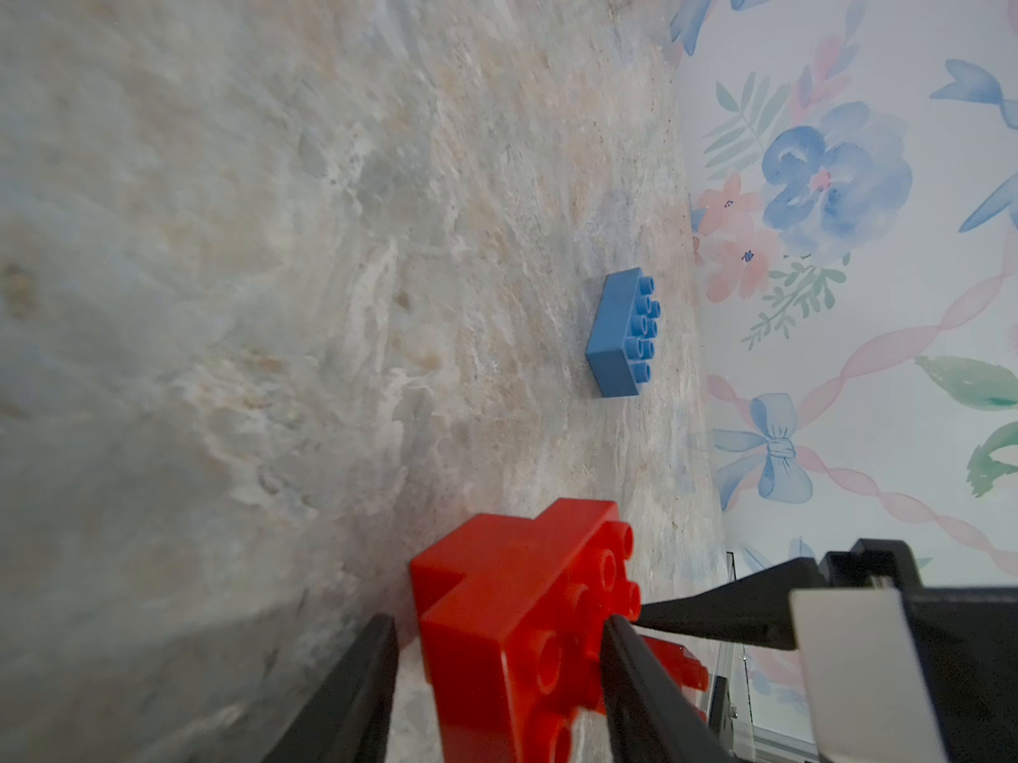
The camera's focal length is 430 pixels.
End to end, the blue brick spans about 7 cm.
